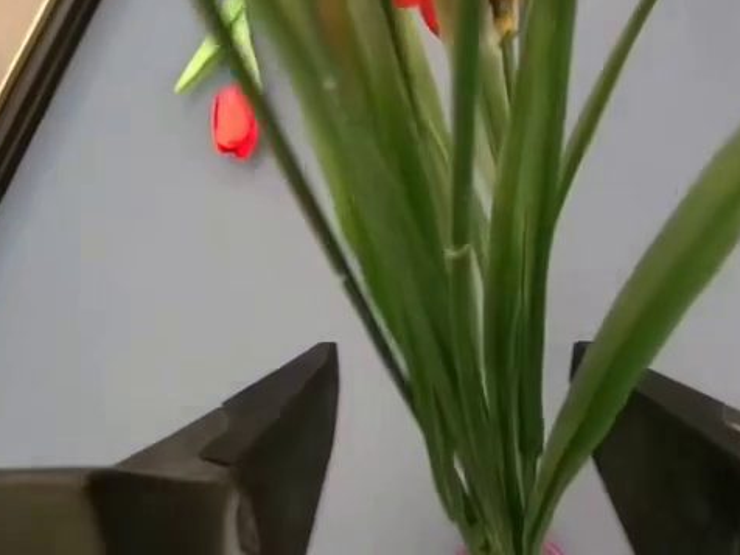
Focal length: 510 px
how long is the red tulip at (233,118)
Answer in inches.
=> ~1.9 in
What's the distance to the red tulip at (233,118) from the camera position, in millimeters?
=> ~333 mm
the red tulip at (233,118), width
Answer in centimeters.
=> ~2.9 cm
